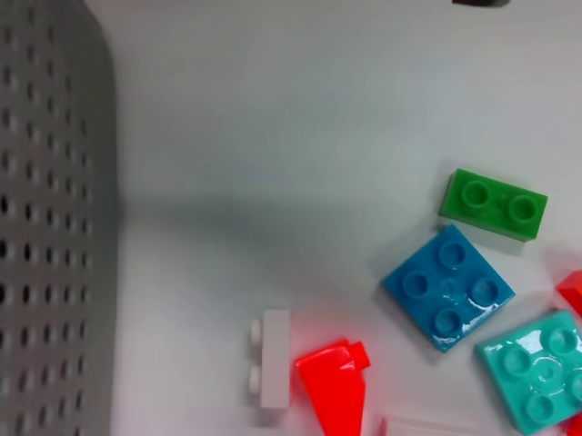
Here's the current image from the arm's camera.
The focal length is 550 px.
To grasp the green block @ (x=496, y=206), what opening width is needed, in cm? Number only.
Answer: 1.6
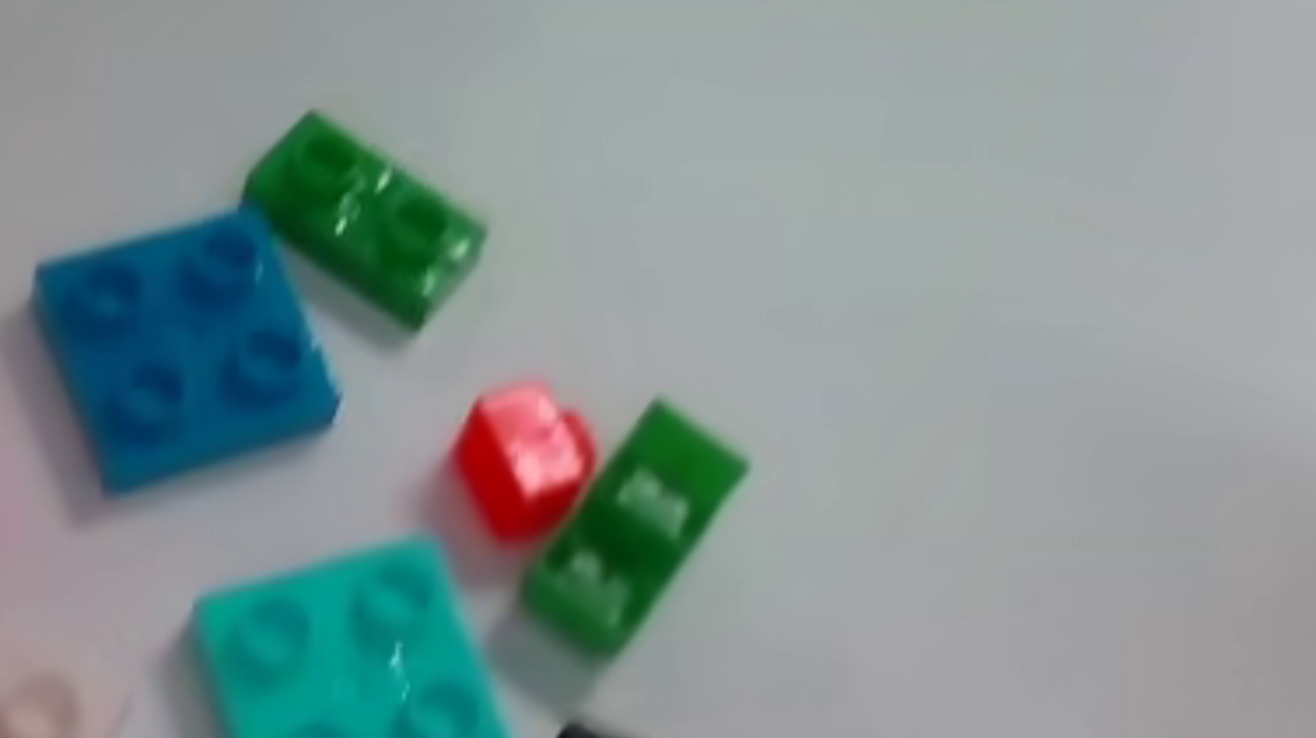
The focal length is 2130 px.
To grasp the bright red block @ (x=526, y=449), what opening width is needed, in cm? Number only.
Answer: 1.7
